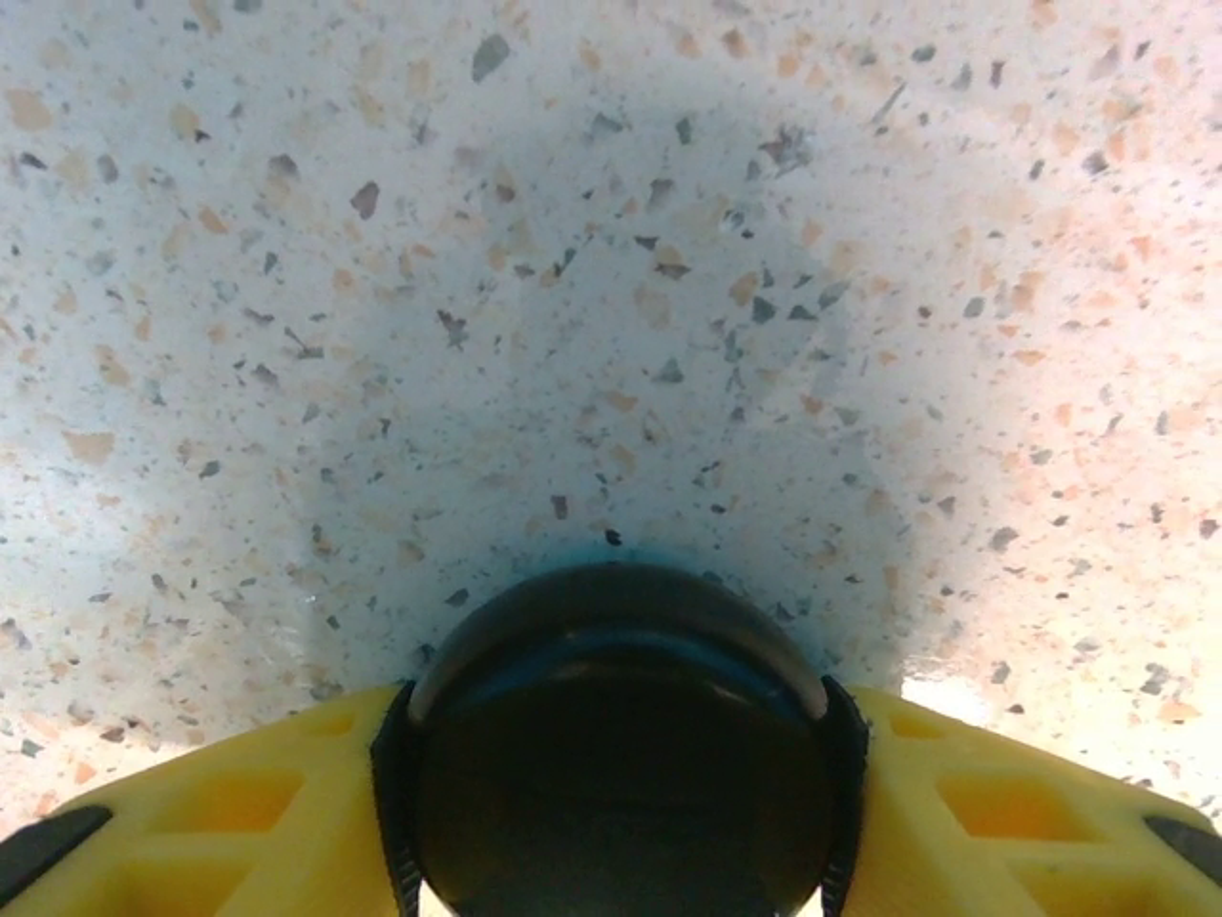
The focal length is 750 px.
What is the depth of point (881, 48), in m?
0.072
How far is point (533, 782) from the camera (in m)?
0.076
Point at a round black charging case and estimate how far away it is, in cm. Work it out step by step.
Location: (617, 744)
Endpoints: (379, 740), (862, 740)
Span in pixels = 862 - 379 = 483 px
Real span: about 5.2 cm
Distance = focal length * real span / span in pixels = 750 * 5.2 / 483 = 8.1 cm
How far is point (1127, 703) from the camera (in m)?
0.094
